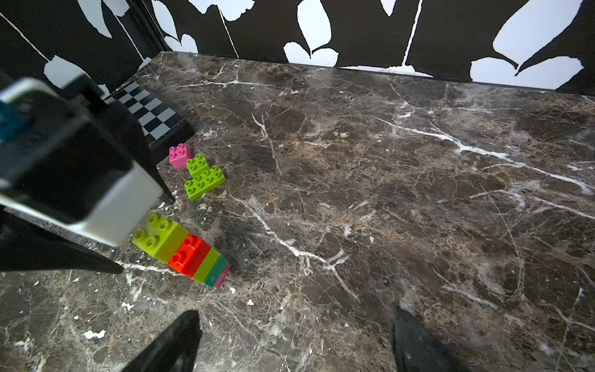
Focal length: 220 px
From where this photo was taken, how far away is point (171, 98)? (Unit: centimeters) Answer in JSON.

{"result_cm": 53.8}

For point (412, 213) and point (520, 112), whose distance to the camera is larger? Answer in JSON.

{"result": "point (520, 112)"}

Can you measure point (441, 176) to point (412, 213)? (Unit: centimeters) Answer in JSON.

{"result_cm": 7.1}

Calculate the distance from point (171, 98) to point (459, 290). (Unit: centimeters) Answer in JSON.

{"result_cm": 64.3}

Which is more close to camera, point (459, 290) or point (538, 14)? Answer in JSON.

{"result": "point (459, 290)"}

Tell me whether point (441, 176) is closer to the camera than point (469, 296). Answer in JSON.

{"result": false}

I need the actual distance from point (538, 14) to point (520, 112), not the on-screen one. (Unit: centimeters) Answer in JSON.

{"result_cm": 12.8}

